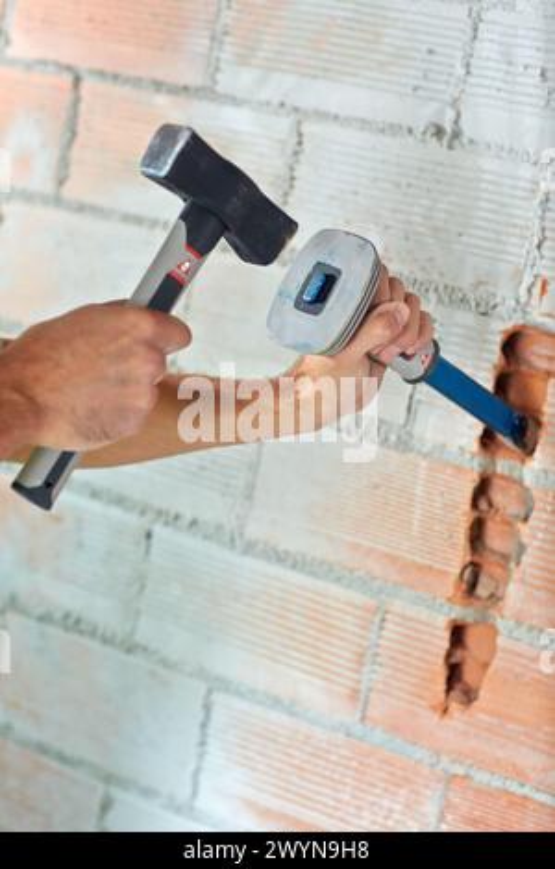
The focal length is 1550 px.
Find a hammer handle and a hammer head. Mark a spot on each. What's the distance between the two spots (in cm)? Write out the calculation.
Hammer handle: at (152, 296), depth: about 100.4 cm
Hammer head: at (219, 193), depth: about 101.4 cm
Offset in the image plane: about 8.1 cm
Depth offset = 101.4 - 100.4 = 1.0 cm
Straight-line distance = sqrt(offset in the image plane^2 + depth offset^2) = sqrt(8.1^2 + 1.0^2) = 8.2 cm
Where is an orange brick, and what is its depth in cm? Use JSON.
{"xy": [308, 777], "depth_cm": 133.5}
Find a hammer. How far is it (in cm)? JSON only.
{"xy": [180, 254], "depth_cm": 100.9}
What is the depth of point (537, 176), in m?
1.184
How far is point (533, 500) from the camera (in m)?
1.223
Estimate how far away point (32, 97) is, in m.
1.380
